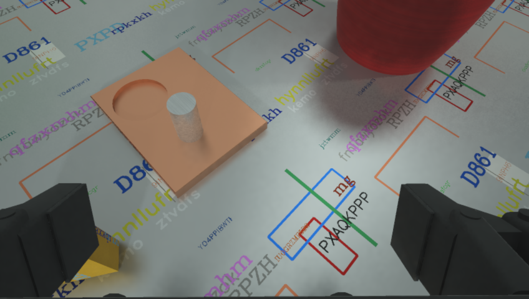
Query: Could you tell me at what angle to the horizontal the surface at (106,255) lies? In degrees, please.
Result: 90
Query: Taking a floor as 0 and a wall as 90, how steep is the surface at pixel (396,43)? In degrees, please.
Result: 81
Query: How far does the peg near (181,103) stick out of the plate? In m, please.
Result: 0.03
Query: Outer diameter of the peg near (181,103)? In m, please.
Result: 0.02
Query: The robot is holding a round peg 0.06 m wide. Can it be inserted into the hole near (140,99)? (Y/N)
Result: N
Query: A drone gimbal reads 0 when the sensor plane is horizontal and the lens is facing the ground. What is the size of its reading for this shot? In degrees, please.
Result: 31
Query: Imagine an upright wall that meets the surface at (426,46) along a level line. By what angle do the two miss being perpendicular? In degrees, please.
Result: 81
